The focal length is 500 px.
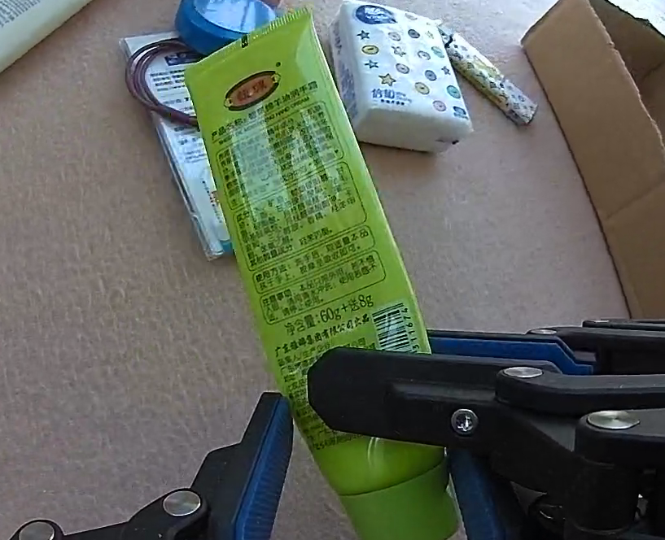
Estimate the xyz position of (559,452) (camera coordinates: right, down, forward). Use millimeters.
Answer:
(30, 25, 59)

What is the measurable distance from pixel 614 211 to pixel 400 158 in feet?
0.457

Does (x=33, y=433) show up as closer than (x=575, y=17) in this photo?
Yes

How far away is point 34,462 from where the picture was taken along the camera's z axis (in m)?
0.124

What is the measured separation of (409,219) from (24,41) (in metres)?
0.181

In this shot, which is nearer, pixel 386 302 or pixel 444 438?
pixel 444 438

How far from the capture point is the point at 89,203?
0.530ft

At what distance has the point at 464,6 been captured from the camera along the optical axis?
0.311m

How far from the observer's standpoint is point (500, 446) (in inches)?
2.94

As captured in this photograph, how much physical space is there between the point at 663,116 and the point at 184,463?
0.450 metres

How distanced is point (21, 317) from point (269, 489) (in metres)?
0.105

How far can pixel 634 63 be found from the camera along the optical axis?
1.151ft

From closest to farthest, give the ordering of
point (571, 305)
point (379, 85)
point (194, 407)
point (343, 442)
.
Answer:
point (343, 442)
point (194, 407)
point (379, 85)
point (571, 305)

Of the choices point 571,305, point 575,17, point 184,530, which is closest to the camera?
point 184,530

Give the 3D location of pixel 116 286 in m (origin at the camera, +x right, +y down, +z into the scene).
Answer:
(-0.072, 0.005, 0.155)

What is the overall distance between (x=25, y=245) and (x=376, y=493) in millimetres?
134

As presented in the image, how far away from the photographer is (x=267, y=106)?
0.121 meters

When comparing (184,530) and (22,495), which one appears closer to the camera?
(184,530)

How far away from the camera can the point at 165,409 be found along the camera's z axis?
0.147m

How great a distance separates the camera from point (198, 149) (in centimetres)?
17.7

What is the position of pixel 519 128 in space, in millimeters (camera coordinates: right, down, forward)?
(111, -85, 276)

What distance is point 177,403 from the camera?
0.150 meters

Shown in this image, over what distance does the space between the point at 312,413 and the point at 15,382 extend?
0.312 feet
